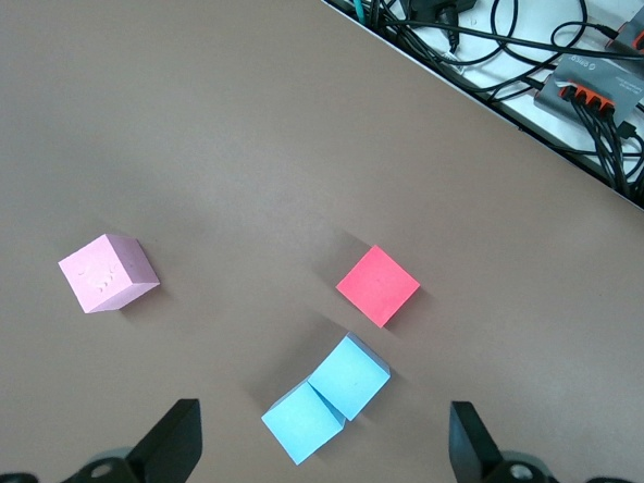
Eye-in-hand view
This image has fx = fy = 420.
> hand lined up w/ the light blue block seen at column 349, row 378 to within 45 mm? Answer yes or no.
No.
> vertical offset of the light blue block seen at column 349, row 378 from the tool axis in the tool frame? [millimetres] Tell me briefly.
Shift 72 mm down.
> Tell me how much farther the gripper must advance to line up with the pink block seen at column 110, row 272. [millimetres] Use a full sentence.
The fingertips would come level with the pink block seen at column 110, row 272 after a forward move of 277 mm.
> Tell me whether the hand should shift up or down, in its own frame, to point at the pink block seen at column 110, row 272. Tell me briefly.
Shift up.
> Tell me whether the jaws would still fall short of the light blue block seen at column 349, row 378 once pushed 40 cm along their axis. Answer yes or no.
No.
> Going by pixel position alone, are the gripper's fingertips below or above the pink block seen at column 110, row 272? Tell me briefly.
In the image, the gripper's fingertips are below the pink block seen at column 110, row 272.
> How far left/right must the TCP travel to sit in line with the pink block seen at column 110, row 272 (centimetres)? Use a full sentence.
Compared with the fingertips, the pink block seen at column 110, row 272 sits off to the side by 24.2 cm to the left.
